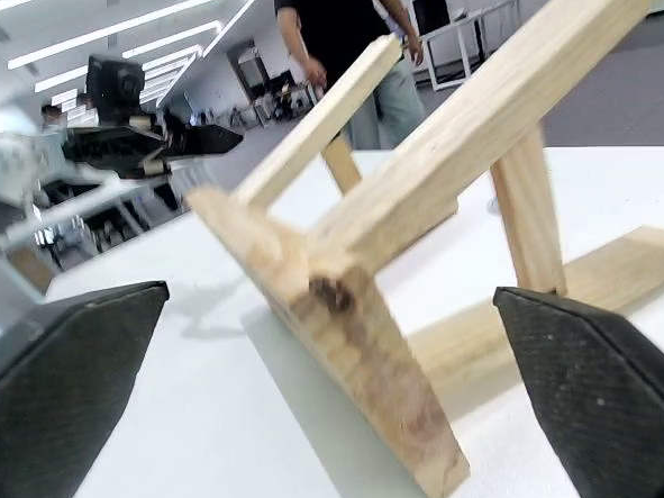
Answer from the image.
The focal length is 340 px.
Does the gap between the lens and point x=134, y=178 exceed 20 cm?
Answer: yep
Does the gap between the lens and point x=69, y=277 exceed 100 cm?
Answer: nope
Does the gap between the lens and point x=133, y=316 exceed 20 cm?
Answer: nope
Does the gap between the lens and point x=571, y=394 exceed 3 cm?
Answer: yep
Does the gap between the lens and point x=362, y=400 exceed 30 cm?
Answer: nope
Does the gap between the lens and point x=540, y=331 exceed 20 cm?
Answer: nope
Would you say point x=360, y=66 sits under 50 cm away from the camera?
Answer: yep
For the log: distance between point x=360, y=66 and point x=133, y=316? In cm, please.
Answer: 29.7 cm
